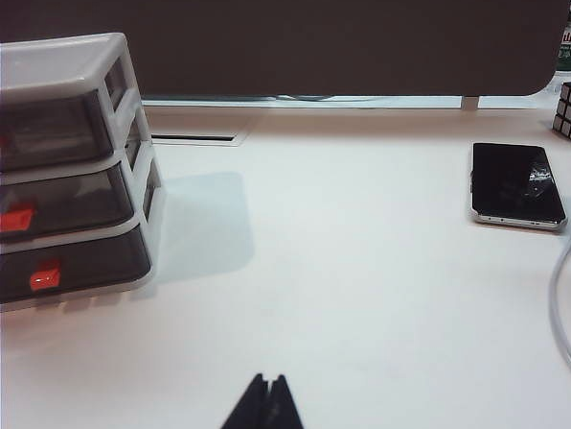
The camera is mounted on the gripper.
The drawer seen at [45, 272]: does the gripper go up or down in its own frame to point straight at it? down
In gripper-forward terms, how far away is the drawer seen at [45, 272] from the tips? around 0.178 metres
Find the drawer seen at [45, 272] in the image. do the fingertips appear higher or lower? lower
